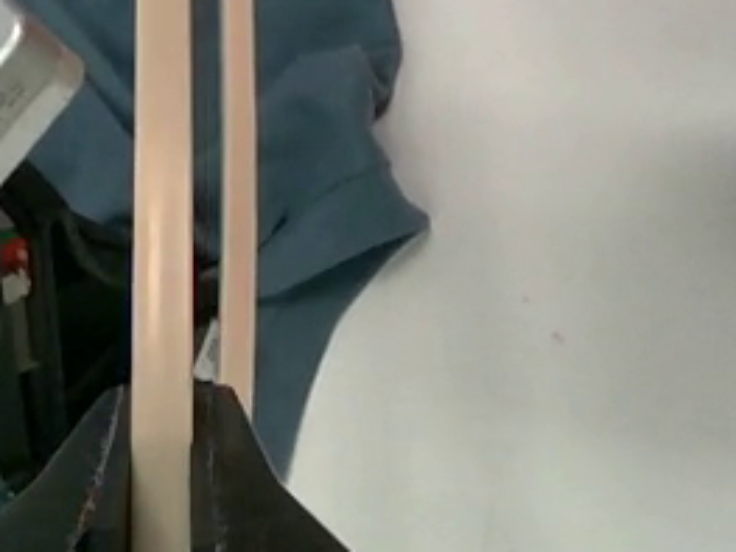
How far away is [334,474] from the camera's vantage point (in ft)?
1.169

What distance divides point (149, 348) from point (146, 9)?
43mm

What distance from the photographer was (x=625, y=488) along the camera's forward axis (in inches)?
12.72

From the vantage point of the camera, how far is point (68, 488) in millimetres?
104

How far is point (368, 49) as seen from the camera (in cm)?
39.3

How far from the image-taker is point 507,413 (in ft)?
1.121

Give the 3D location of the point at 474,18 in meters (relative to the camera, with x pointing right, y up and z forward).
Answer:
(0.035, 0.088, 0.385)

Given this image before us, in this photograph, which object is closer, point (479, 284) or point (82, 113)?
point (479, 284)

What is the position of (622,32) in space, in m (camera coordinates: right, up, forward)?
(0.079, 0.077, 0.363)

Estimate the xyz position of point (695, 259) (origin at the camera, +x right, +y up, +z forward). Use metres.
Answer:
(0.093, 0.005, 0.334)

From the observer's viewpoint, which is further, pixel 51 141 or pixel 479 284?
pixel 51 141

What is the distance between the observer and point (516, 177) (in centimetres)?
36.2

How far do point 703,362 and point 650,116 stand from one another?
78 mm

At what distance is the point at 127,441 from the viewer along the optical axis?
0.120 metres

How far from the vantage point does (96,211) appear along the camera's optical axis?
39.3cm

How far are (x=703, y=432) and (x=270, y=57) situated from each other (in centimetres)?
19.8

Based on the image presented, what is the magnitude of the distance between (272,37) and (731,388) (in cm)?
20.0

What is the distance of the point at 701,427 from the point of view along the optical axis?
1.052ft

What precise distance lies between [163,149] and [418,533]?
0.769 ft

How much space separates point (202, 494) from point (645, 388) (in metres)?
0.243
